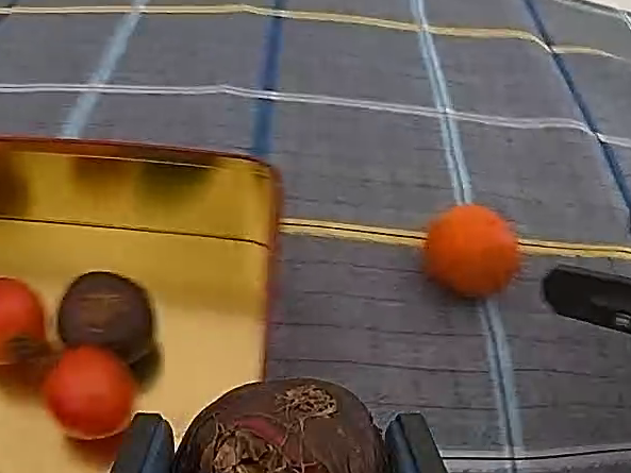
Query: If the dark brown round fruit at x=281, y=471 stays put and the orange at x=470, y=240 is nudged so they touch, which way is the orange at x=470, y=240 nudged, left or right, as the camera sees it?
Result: Left
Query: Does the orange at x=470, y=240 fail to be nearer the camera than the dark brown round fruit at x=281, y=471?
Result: Yes
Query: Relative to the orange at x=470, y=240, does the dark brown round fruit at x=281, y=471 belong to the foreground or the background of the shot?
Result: The foreground
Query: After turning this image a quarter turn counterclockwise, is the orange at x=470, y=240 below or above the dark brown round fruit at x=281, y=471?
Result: Above
